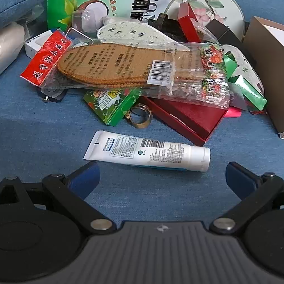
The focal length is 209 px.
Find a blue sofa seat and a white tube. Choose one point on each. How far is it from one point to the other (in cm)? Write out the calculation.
Blue sofa seat: pixel (33, 130), depth ≈ 23.5 cm
White tube: pixel (148, 152), depth ≈ 22.9 cm
Difference across the image ≈ 15.4 cm
Depth difference = 23.5 - 22.9 = 0.6 cm
Distance = √(difference across the image² + depth difference²) = √(15.4² + 0.6²) = 15.4 cm
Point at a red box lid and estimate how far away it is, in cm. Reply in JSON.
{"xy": [187, 116], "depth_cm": 24.8}
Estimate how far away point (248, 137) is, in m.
0.30
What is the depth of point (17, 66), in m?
0.32
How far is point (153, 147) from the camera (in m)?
0.23
